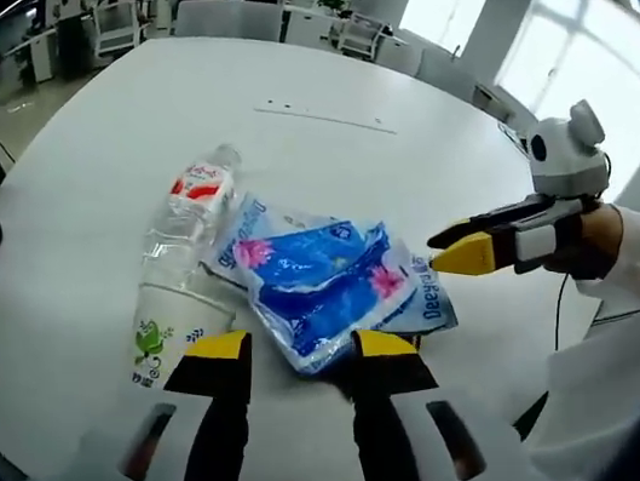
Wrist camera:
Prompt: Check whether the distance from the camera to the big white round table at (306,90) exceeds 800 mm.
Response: no

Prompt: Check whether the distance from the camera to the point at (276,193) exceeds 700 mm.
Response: no

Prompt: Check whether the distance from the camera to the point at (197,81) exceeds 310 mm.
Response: yes

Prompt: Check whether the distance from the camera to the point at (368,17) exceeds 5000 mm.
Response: no

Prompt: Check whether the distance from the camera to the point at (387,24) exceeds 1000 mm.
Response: yes

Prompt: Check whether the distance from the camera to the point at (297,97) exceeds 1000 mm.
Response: no

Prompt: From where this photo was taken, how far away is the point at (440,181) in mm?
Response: 429

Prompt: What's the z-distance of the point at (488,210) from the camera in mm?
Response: 434

